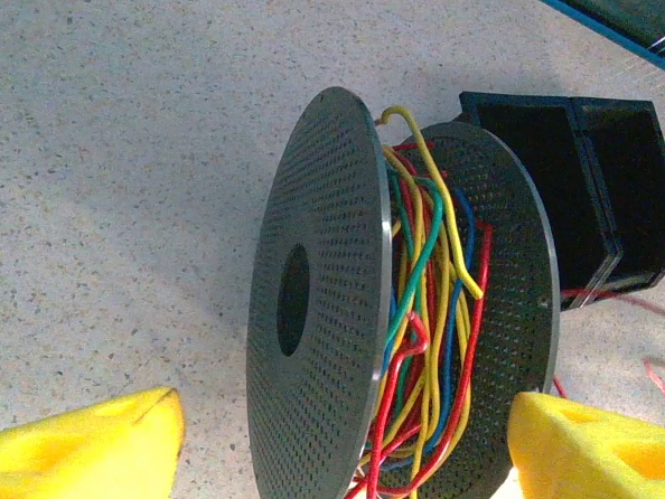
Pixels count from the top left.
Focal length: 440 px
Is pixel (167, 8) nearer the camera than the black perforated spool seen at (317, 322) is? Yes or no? No.
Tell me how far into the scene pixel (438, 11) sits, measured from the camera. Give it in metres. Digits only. 0.443
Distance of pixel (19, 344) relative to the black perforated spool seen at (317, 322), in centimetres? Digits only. 19.1
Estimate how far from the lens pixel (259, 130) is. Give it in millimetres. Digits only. 337
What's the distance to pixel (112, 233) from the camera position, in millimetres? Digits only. 281
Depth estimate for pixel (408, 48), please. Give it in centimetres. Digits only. 41.6
